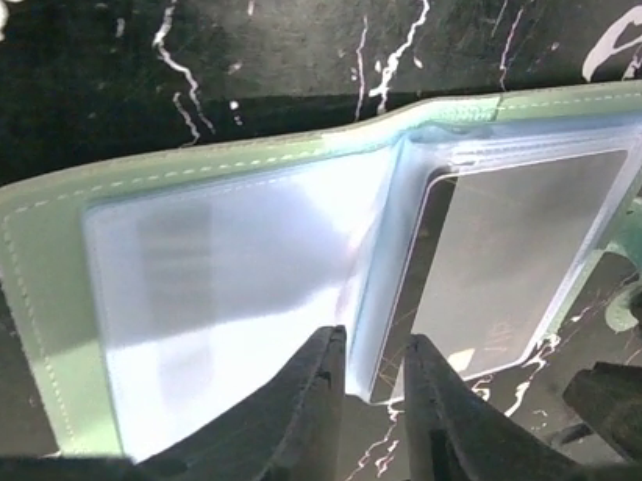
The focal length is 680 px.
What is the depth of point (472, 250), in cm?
17.1
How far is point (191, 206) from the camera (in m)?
0.133
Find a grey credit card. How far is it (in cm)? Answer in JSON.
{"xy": [511, 217], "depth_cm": 16.8}
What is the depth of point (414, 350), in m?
0.130
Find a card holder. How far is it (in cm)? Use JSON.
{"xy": [405, 224], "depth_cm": 15.7}
